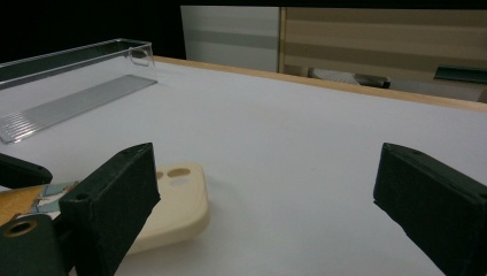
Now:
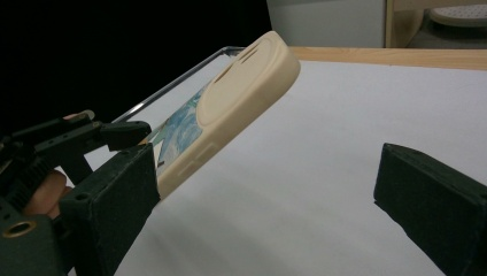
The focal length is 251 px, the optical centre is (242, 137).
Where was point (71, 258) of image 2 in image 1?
on the gripper
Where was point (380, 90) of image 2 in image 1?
[241, 88]
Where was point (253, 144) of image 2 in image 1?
[127, 115]
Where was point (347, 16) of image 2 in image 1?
[251, 60]
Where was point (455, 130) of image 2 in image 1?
[279, 112]
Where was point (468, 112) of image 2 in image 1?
[289, 103]
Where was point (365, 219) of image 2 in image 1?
[201, 158]
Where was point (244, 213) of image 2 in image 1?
[99, 159]
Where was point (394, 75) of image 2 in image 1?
[254, 81]
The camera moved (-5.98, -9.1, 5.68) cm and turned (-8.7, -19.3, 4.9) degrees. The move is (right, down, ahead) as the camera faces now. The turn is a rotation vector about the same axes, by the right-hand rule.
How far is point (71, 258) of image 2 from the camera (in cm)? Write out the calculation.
Same point in image 1: it moves with the camera, so can't triangulate
Estimated depth ~ 5.9 cm
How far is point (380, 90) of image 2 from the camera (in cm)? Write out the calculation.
Same point in image 1: (241, 88)
Lens distortion: small
With the camera's turn undone = (241, 88) rotated by (8.7, 19.3, -4.9) degrees = (324, 39)
Disparity in x = 324 - 380 = -56 px
Pixels from centre = 324 - 242 = 82 px
Depth = (focal length * move right - pixels from centre * move ahead) / disparity = (251 * (-5.98) - 82 * 5.68) / (-56) = (-1500.98 - 465.76) / (-56) = -1966.74 / (-56) = 35.1 cm
